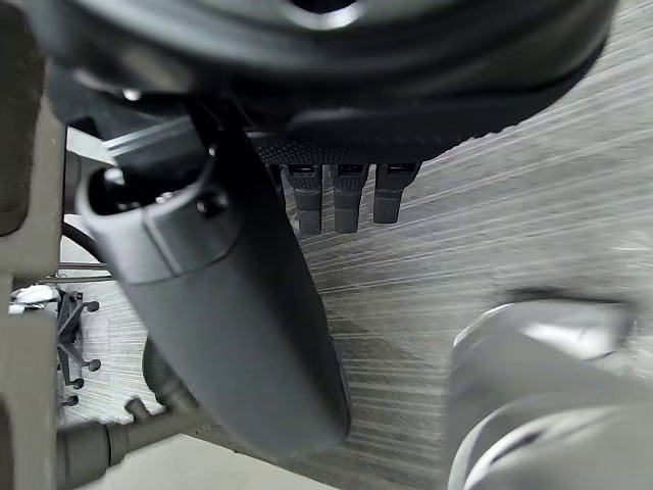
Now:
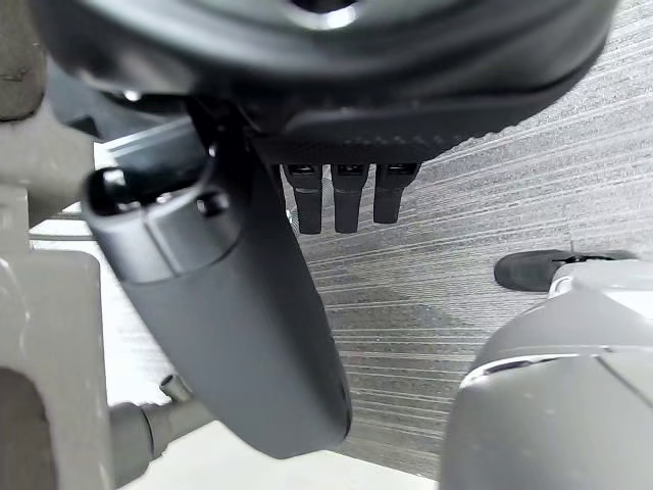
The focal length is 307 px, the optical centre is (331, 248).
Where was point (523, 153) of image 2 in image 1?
[461, 206]
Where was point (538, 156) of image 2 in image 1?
[472, 210]
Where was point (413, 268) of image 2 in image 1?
[372, 304]
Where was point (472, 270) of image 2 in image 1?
[420, 308]
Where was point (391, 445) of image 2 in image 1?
[352, 471]
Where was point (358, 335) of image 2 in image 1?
hidden
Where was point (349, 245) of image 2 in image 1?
[320, 280]
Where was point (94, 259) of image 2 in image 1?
[52, 315]
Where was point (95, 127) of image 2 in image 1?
on the gripper
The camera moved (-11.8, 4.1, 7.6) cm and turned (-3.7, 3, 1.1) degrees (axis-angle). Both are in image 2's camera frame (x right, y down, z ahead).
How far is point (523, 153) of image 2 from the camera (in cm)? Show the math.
Match in image 1: (461, 206)
Lens distortion: small
Corrected for the turn = (461, 206) rotated by (3.7, -3, -1.1) degrees = (443, 184)
Disparity in x = 443 - 523 = -80 px
Pixels from centre = 443 - 331 = 112 px
Depth = (focal length * move right - pixels from centre * move ahead) / disparity = (307 * (-11.8) - 112 * 7.6) / (-80) = (-3622.6 - 851.2) / (-80) = -4473.8 / (-80) = 55.9 cm
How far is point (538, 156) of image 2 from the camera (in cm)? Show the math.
Match in image 1: (472, 210)
Lens distortion: small
Corrected for the turn = (472, 210) rotated by (3.7, -3, -1.1) degrees = (453, 188)
Disparity in x = 453 - 538 = -85 px
Pixels from centre = 453 - 331 = 122 px
Depth = (focal length * move right - pixels from centre * move ahead) / disparity = (307 * (-11.8) - 122 * 7.6) / (-85) = (-3622.6 - 927.2) / (-85) = -4549.8 / (-85) = 53.5 cm
